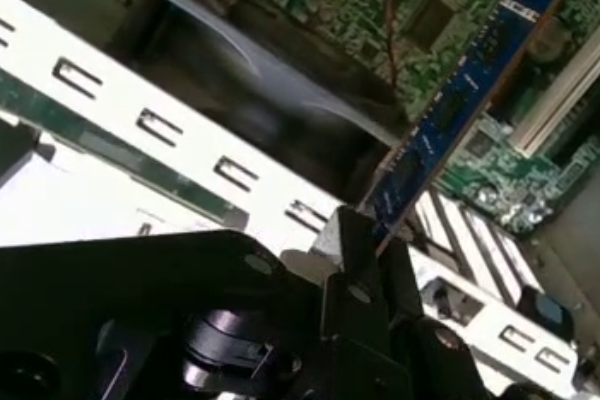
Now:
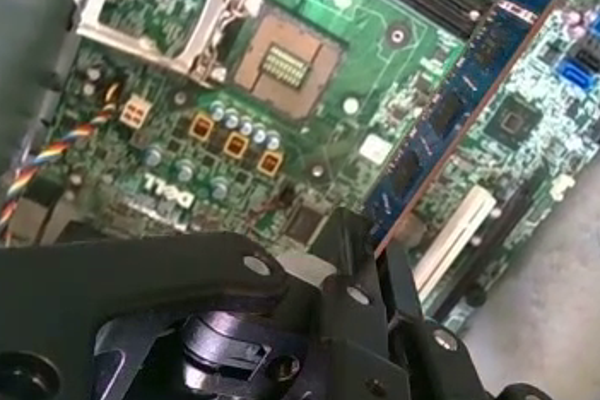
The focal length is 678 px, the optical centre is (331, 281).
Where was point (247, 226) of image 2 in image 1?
[364, 20]
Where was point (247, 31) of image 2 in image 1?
out of view
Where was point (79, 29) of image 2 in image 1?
out of view
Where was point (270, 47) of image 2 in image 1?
out of view
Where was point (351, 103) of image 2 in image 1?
out of view
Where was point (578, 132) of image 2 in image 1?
out of view
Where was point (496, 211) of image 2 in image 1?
out of view
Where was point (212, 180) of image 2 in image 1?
out of view
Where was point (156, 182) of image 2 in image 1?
out of view
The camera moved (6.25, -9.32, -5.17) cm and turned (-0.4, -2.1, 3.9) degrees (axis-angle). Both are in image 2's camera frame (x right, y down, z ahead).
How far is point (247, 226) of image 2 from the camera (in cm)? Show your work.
Match in image 1: (364, 20)
Lens distortion: small
Corrected for the turn = (364, 20) rotated by (0.4, 2.1, -3.9) degrees = (371, 12)
Parallax in y = 12 - 226 = -214 px
Pixels from centre = 12 - 281 = -269 px
Depth = (focal length · move down - pixels from centre · move ahead) / parallax = (678 · (-9.32) - (-269) · (-5.17)) / (-214) = (-6318.96 - 1390.73) / (-214) = -7709.69 / (-214) = 36.0 cm
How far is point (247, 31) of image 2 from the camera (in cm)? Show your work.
Match in image 1: out of view, so can't triangulate
Depth by eye ≈ 30.6 cm
